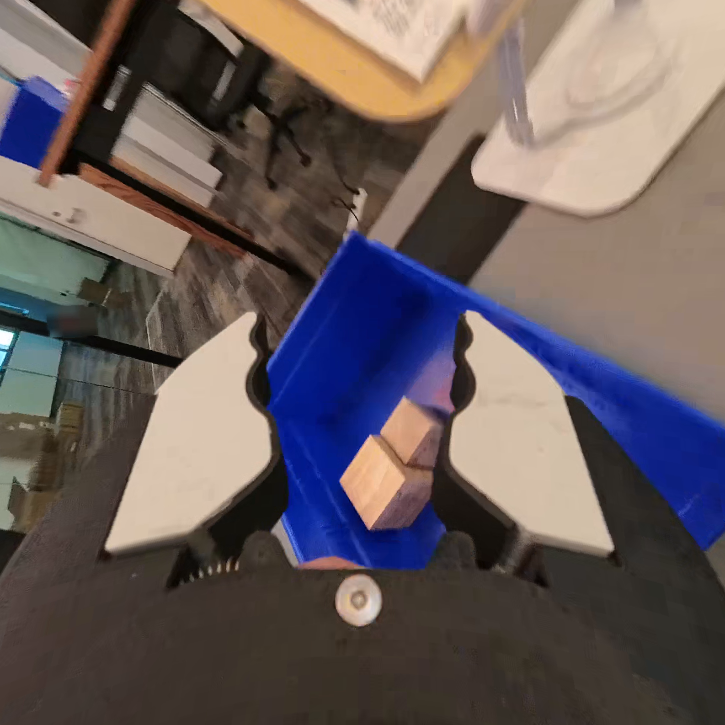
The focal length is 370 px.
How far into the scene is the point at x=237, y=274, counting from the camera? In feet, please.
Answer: 8.4 feet
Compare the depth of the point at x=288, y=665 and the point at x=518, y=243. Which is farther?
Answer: the point at x=518, y=243
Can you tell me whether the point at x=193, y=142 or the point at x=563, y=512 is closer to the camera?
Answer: the point at x=563, y=512
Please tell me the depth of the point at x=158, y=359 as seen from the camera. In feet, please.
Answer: 5.0 feet
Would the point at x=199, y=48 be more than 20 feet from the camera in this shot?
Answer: nope
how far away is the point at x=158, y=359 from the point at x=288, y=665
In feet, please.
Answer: 5.6 feet
